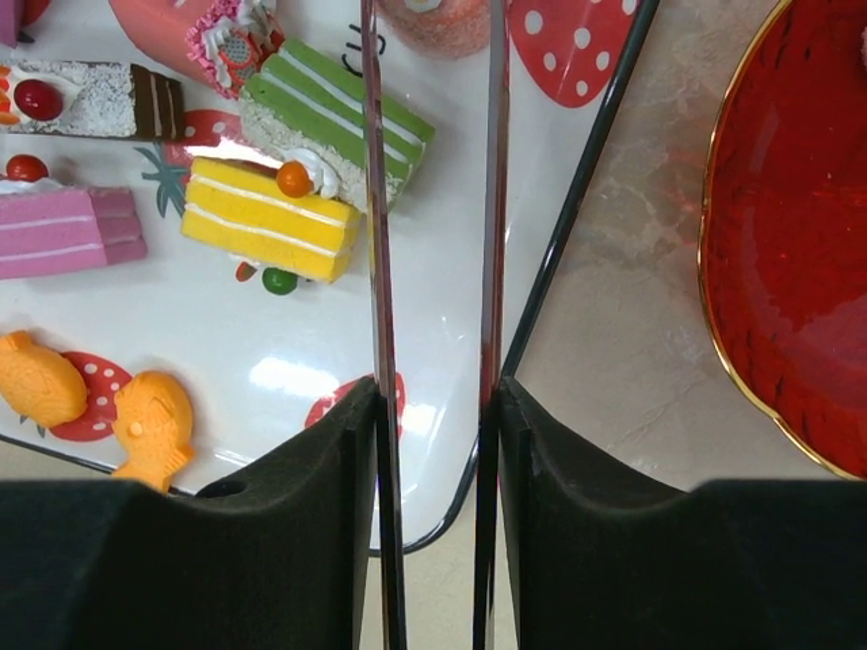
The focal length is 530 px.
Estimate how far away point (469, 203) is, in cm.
22.8
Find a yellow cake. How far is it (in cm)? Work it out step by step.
Location: (271, 217)
Endpoints: (186, 191), (350, 250)
Size in the image = √((350 − 186)² + (250 − 191)²) = 174 px
Actual size ≈ 6.8 cm
Depth = focal length × actual size / size in the image = 530 × 6.8 / 174 = 20.7 cm
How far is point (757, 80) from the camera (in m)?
0.188
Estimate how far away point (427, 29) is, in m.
0.209
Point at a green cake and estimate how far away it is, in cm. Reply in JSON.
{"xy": [339, 122], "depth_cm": 18.9}
